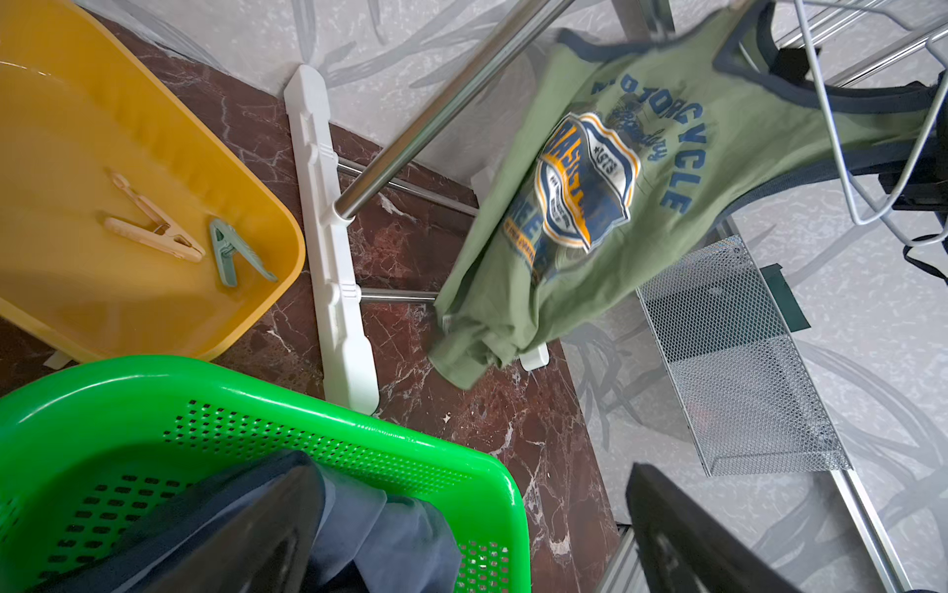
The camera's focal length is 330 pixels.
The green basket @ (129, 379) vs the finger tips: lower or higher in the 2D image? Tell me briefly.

In the 2D image, the green basket @ (129, 379) appears higher than the finger tips.

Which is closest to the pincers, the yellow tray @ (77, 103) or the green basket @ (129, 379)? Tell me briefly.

The green basket.

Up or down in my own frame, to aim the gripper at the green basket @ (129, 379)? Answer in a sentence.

Shift down.

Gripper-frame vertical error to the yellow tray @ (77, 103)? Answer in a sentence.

Go 9.6 cm up.

